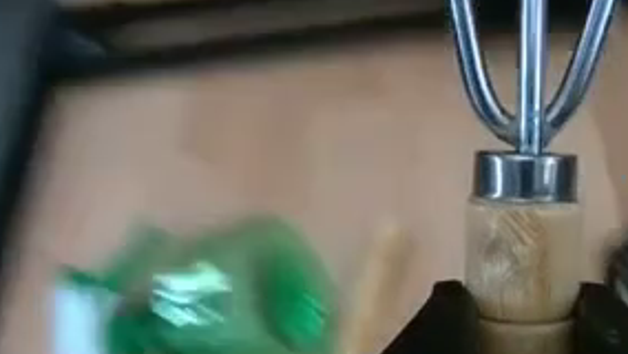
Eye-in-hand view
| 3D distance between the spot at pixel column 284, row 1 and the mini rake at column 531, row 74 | 491 mm |
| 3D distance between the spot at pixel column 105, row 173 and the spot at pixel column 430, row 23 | 253 mm |
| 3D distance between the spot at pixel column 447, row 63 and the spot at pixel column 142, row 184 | 227 mm |
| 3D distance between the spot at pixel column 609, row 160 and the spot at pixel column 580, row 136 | 27 mm |
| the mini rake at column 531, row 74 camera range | 98 mm |
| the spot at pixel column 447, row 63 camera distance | 511 mm |
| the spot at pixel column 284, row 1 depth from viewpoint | 572 mm |
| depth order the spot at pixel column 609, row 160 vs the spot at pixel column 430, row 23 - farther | the spot at pixel column 430, row 23 |
